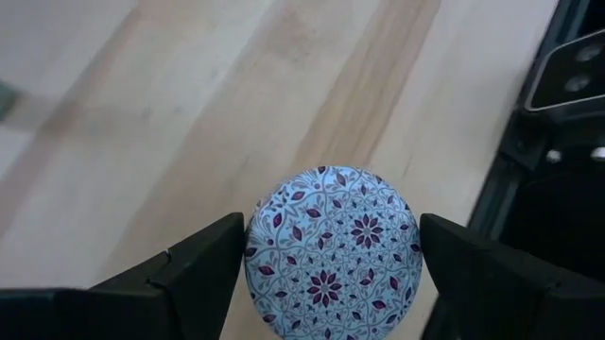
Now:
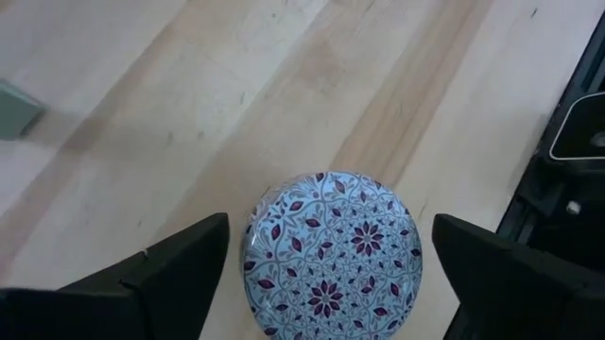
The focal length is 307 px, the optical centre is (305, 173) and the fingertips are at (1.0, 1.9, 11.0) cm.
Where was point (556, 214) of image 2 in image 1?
[539, 168]
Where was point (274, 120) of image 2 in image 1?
[248, 92]
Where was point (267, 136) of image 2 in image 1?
[242, 108]
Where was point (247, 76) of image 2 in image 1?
[217, 50]
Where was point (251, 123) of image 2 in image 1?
[226, 96]
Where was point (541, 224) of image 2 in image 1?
[525, 181]
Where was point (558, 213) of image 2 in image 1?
[541, 167]
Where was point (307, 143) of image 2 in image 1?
[283, 112]
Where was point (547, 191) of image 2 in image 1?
[529, 146]
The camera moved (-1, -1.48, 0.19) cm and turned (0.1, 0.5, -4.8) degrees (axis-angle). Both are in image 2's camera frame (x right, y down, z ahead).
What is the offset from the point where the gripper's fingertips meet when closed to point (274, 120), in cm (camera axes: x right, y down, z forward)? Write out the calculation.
Match in image 1: (248, 92)
Lens distortion: small
With the camera's turn undone = (248, 92) rotated by (-0.1, -0.5, 4.8) degrees = (252, 88)
Parallax in y = 88 - 120 = -32 px
Pixels from centre = 88 - 173 = -85 px
Depth = (focal length × move down - pixels from centre × move ahead) / parallax = (307 × (-1.48) - (-85) × 0.19) / (-32) = (-454.36 - (-16.15)) / (-32) = -438.21 / (-32) = 13.7 cm
Right of the camera = (x - centre x) × depth / focal length = (274 - 305) × 13.7 / 307 = -1.4 cm
Down from the camera = (y - centre y) × depth / focal length = (120 - 173) × 13.7 / 307 = -2.4 cm
From the fingertips = (right, down, depth) - fingertips = (-1.4, -2.4, 13.7) - (1.0, 1.9, 11.0) = (-2.4, -4.3, 2.7) cm
Would the fingertips close on that exact spot? no
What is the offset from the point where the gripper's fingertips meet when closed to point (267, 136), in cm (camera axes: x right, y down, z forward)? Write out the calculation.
Match in image 1: (242, 108)
Lens distortion: small
With the camera's turn undone = (242, 108) rotated by (-0.1, -0.5, 4.8) degrees = (245, 103)
Parallax in y = 103 - 136 = -33 px
Pixels from centre = 103 - 173 = -70 px
Depth = (focal length × move down - pixels from centre × move ahead) / parallax = (307 × (-1.48) - (-70) × 0.19) / (-33) = (-454.36 - (-13.3)) / (-33) = -441.06 / (-33) = 13.4 cm
Right of the camera = (x - centre x) × depth / focal length = (267 - 305) × 13.4 / 307 = -1.7 cm
Down from the camera = (y - centre y) × depth / focal length = (136 - 173) × 13.4 / 307 = -1.6 cm
From the fingertips = (right, down, depth) - fingertips = (-1.7, -1.6, 13.4) - (1.0, 1.9, 11.0) = (-2.7, -3.5, 2.4) cm
Would the fingertips close on that exact spot? no
